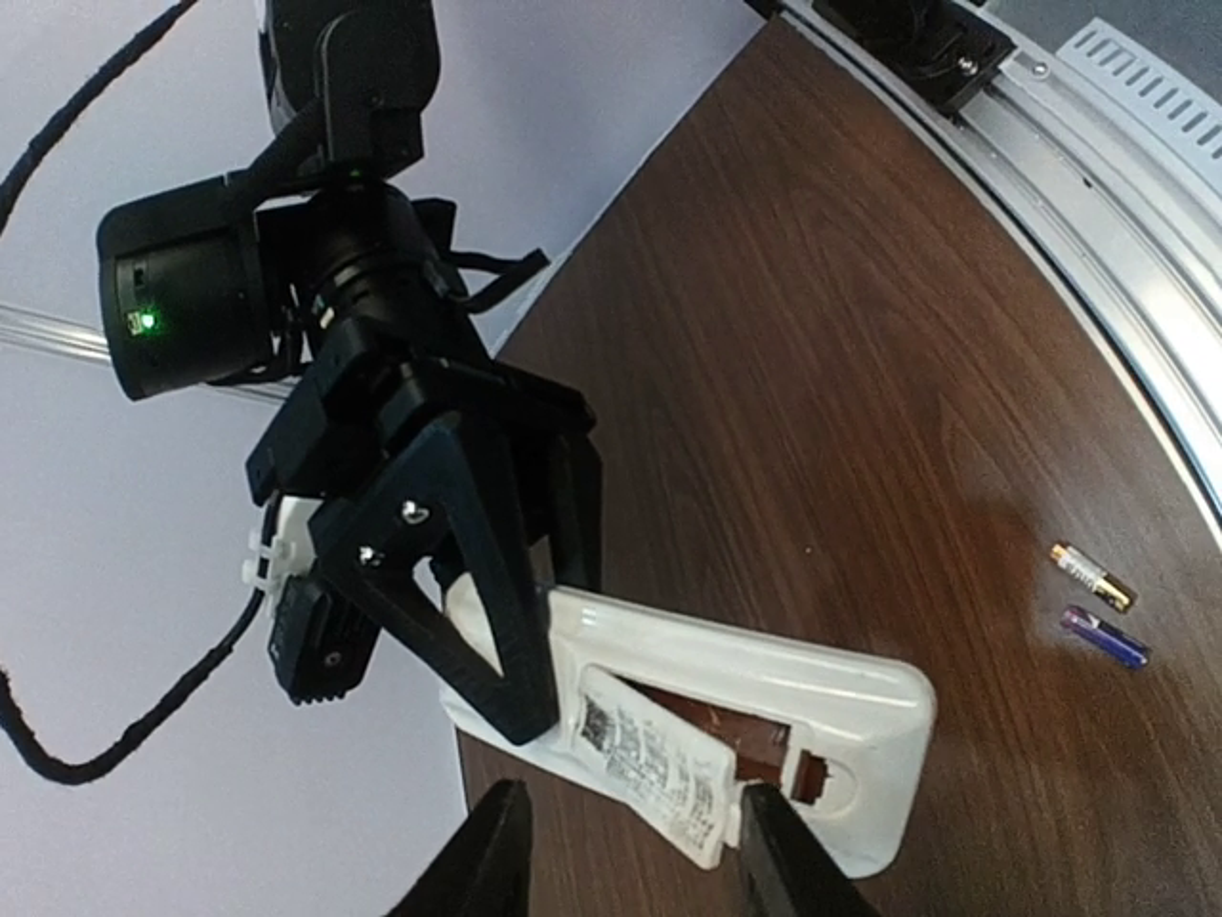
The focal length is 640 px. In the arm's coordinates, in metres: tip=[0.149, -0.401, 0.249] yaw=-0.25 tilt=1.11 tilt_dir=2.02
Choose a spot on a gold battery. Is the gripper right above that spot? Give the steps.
Gold battery: at (1066, 554)
Where the gripper would land: (806, 779)
Error right in the picture ≈ 0.013 m
Error up in the picture ≈ 0.065 m
Picture right, in the arm's axes = (cos(yaw), sin(yaw)) = (cos(-0.25), sin(-0.25)) = (0.969, -0.247)
Picture up, in the arm's axes = (-sin(yaw), cos(yaw)) = (0.247, 0.969)
Move = error right × picture right + error up × picture up = 0.013 × (0.969, -0.247) + 0.065 × (0.247, 0.969) = (0.029, 0.060) m
Goal = tip + move = (0.149, -0.401) + (0.029, 0.060) = (0.178, -0.341) m
Distance to move = √(0.029² + 0.060²) = 0.067 m
Lined up (within 0.02 m)? 0.067 ≥ 0.02, so no
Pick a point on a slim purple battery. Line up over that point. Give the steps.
Slim purple battery: at (1110, 639)
Where the gripper would land: (806, 779)
Error right in the picture ≈ 0.028 m
Error up in the picture ≈ 0.026 m
Picture right, in the arm's axes = (cos(yaw), sin(yaw)) = (cos(-0.25), sin(-0.25)) = (0.969, -0.247)
Picture up, in the arm's axes = (-sin(yaw), cos(yaw)) = (0.247, 0.969)
Move = error right × picture right + error up × picture up = 0.028 × (0.969, -0.247) + 0.026 × (0.247, 0.969) = (0.034, 0.018) m
Goal = tip + move = (0.149, -0.401) + (0.034, 0.018) = (0.183, -0.383) m
Distance to move = √(0.034² + 0.018²) = 0.038 m
Lined up before the move (within 0.02 m)? 0.038 ≥ 0.02, so no
